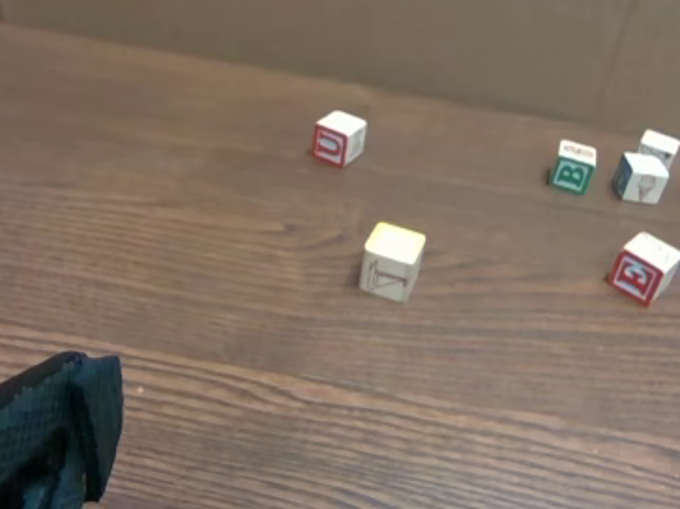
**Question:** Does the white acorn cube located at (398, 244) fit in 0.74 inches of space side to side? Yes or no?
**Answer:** No.

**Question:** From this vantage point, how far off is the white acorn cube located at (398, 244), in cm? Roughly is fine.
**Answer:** 35 centimeters.

